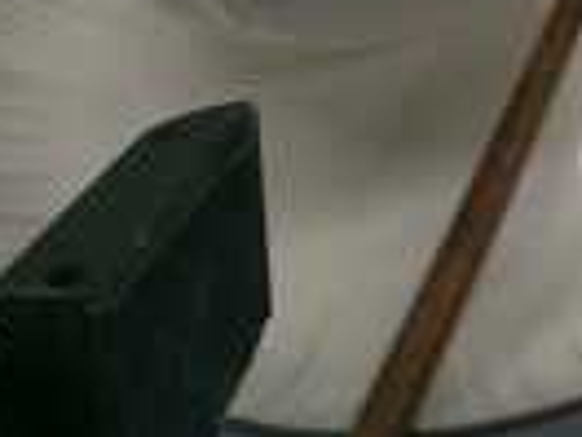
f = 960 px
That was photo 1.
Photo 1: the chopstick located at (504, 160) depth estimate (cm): 14
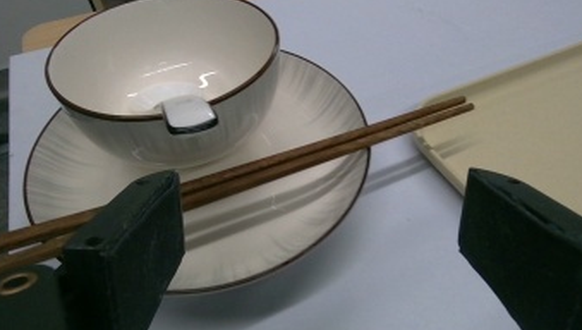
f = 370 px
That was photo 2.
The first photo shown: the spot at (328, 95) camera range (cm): 19
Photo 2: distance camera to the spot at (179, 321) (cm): 17
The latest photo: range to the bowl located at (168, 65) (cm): 23
